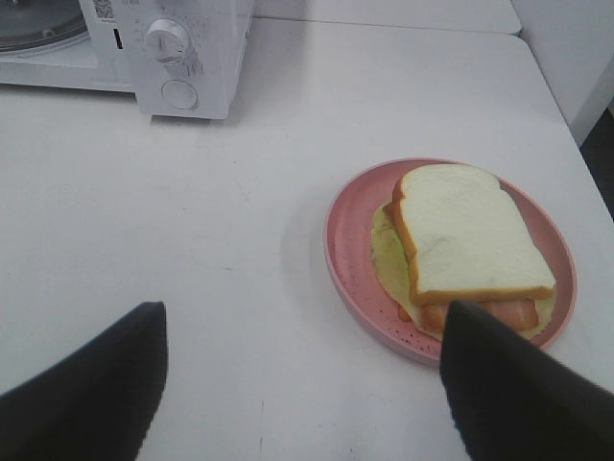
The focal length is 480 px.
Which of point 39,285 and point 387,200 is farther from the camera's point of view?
point 387,200

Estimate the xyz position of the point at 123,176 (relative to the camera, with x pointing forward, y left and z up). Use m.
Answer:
(0.479, 0.182, 0.037)

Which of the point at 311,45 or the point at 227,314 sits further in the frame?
the point at 311,45

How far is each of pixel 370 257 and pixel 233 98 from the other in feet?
0.88

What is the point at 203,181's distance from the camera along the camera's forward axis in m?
0.48

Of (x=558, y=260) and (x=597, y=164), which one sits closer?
(x=558, y=260)

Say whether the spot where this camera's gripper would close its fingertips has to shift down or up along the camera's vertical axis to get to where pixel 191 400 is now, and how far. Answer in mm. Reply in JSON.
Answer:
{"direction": "down", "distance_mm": 103}

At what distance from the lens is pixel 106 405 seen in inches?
3.38

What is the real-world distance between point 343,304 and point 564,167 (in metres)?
0.30

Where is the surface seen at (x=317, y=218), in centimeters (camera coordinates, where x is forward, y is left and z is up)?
(45.7, -1.0, -0.5)

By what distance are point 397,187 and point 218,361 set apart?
20.9 centimetres

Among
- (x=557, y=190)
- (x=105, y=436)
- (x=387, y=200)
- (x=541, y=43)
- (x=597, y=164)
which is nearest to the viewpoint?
(x=105, y=436)

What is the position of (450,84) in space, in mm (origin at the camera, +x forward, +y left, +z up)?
(601, -179, 160)

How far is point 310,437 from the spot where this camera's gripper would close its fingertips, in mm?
247

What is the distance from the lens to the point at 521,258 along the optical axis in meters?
0.38

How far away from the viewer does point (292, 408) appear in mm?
346

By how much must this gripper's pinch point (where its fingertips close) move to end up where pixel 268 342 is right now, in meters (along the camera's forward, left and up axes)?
(0.256, 0.031, -0.070)

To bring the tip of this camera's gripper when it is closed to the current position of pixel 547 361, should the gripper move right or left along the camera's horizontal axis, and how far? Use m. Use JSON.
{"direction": "right", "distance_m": 0.044}

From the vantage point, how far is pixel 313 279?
41.4 cm

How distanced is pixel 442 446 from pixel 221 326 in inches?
7.24

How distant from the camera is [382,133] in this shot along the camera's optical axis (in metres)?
0.54

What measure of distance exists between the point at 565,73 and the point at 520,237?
29.1 cm

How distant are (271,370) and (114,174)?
10.07 inches

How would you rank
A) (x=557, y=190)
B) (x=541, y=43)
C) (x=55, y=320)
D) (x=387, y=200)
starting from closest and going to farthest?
(x=55, y=320) → (x=387, y=200) → (x=557, y=190) → (x=541, y=43)

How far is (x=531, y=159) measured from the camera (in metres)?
0.52

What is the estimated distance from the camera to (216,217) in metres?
0.45

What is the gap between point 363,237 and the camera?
17.17 inches
